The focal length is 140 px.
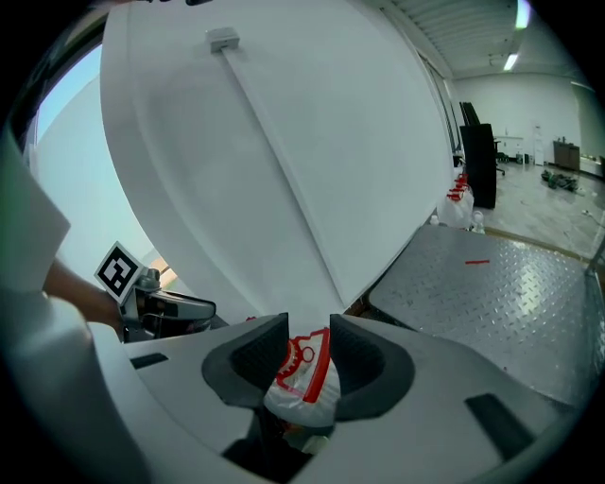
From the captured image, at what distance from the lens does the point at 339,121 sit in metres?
0.38

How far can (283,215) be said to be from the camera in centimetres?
37.9

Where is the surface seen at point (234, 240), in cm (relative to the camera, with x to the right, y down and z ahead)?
(-18.1, -1.0, 33.5)

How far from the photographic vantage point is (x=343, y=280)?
0.54m

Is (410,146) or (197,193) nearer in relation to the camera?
(197,193)

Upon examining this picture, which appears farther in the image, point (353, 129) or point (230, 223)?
point (353, 129)

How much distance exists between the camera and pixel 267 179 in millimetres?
336

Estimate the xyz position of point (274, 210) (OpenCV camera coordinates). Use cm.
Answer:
(-8.6, -9.1, 36.6)

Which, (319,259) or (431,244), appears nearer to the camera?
(319,259)

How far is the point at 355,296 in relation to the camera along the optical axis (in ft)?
1.97

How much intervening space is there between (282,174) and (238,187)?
118 millimetres

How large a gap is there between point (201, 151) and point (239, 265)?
0.970ft

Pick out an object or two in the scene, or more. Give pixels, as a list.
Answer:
- jug (304, 378)

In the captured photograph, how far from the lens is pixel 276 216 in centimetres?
37.2

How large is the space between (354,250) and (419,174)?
69.8cm

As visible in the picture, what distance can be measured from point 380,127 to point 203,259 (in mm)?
806

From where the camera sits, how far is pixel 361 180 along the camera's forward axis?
0.47 meters

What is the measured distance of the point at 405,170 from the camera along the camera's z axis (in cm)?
60.3
